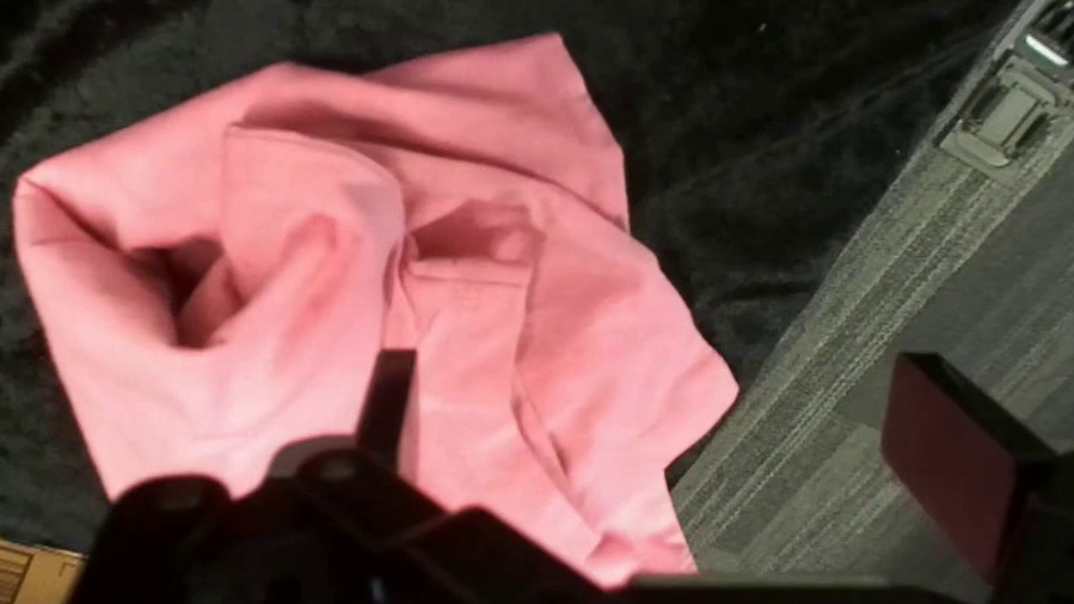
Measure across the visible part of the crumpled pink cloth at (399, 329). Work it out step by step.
True size ~ 16.2 cm
Endpoints: (55, 367), (681, 299)
Size in the image = sqrt((681 - 55)**2 + (367 - 299)**2) = 630 px
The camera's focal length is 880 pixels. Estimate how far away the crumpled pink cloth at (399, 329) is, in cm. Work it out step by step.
Depth = focal length * true size / size in the image = 880 * 16.2 / 630 = 22.6 cm
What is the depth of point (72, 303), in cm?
19.4
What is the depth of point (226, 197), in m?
0.197
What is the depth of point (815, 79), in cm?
23.8
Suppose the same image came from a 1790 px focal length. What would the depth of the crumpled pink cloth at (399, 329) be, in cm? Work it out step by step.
Depth = focal length * true size / size in the image = 1790 * 16.2 / 630 = 46.0 cm
